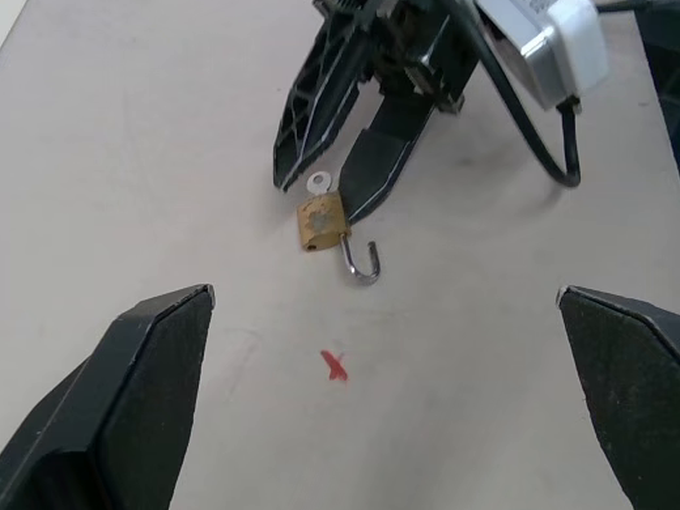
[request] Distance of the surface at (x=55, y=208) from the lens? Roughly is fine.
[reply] The depth is 25 cm.
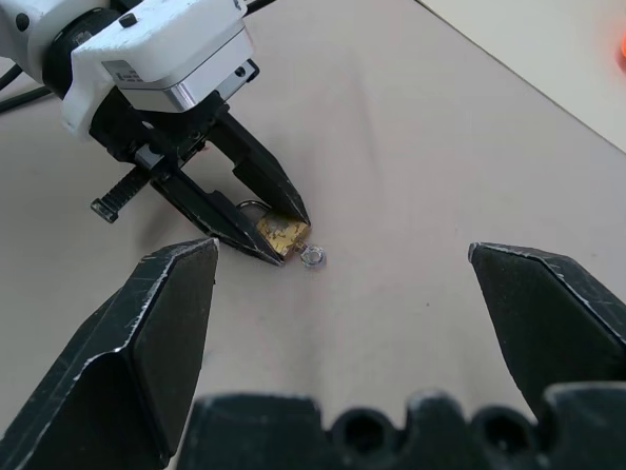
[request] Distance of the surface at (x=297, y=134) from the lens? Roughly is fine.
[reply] The depth is 25 cm.
